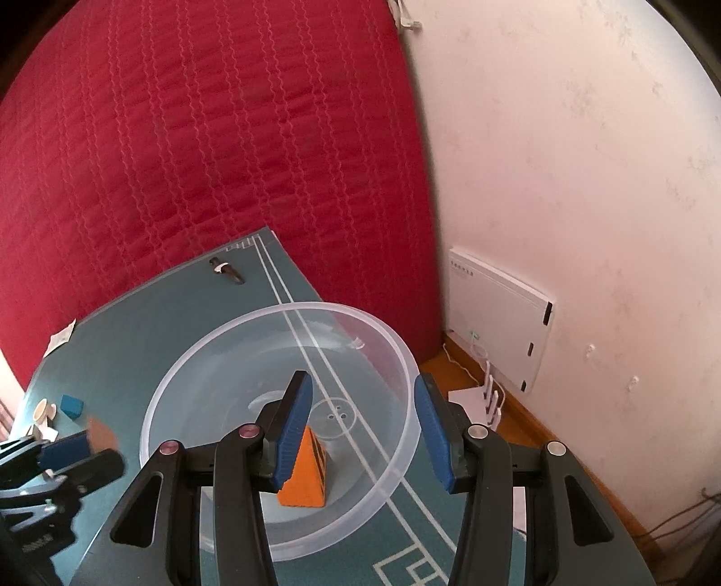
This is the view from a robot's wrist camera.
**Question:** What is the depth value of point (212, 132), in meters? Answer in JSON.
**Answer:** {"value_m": 0.490}

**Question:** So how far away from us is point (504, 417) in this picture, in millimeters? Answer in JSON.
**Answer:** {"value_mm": 814}

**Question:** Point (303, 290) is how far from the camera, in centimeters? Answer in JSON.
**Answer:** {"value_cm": 36.1}

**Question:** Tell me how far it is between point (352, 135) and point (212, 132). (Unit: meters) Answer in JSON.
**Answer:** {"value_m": 0.356}

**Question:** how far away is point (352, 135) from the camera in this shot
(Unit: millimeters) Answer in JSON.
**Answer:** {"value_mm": 629}

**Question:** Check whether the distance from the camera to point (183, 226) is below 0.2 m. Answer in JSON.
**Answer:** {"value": false}

